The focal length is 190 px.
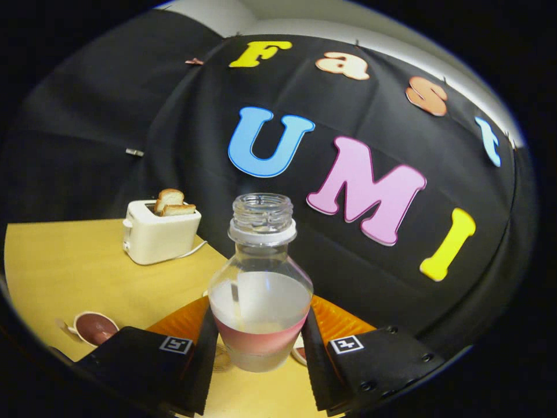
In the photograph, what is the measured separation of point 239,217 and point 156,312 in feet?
1.233

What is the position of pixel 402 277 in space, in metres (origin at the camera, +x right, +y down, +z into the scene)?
(0.432, 0.259, 0.506)

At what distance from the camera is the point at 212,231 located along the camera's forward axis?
73.4 centimetres

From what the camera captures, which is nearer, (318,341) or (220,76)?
(318,341)

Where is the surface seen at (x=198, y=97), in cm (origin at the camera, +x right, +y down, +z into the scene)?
(-39.7, -67.3, 75.7)

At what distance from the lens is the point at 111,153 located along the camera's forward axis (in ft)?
2.295

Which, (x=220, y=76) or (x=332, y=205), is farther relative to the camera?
(x=220, y=76)

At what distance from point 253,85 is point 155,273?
889mm

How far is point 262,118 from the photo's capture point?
2.140 feet

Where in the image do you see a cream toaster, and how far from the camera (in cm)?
[160,232], 39.9 cm

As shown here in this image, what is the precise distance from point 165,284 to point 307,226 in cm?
46.6

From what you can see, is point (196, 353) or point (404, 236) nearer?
point (196, 353)

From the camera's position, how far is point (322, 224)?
0.598 meters

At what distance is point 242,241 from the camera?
8.7 cm

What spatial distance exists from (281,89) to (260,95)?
0.300ft

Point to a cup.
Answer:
(94, 328)

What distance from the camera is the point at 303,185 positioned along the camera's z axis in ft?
2.015

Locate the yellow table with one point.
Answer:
(79, 273)

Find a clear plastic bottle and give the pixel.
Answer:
(260, 290)

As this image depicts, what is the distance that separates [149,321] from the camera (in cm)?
23.8

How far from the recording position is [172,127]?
2.661 ft
